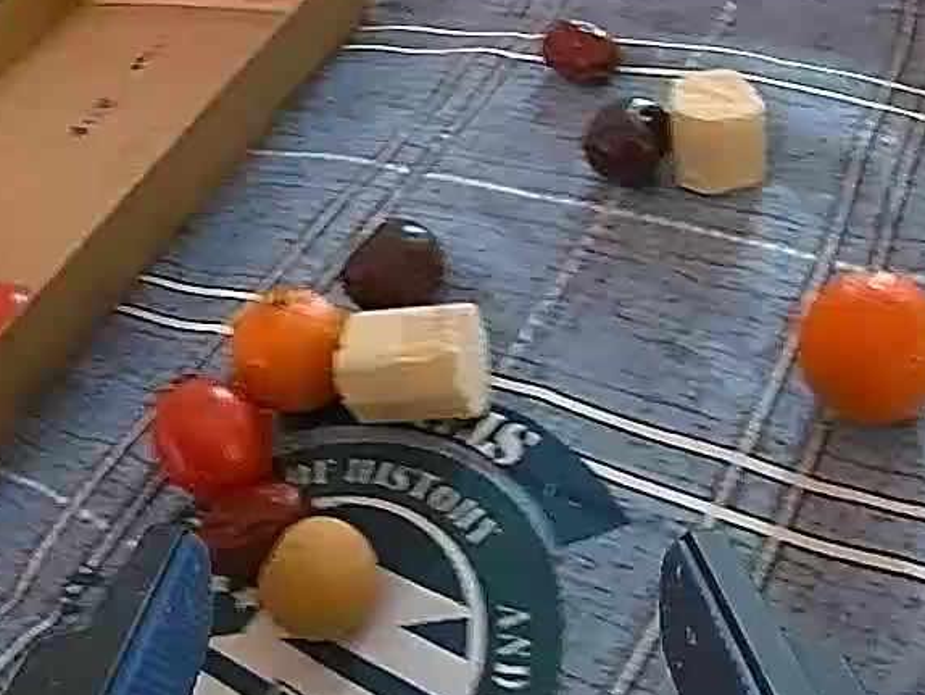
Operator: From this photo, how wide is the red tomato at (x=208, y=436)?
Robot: About 1.2 inches
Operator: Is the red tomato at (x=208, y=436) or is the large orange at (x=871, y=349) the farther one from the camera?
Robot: The red tomato
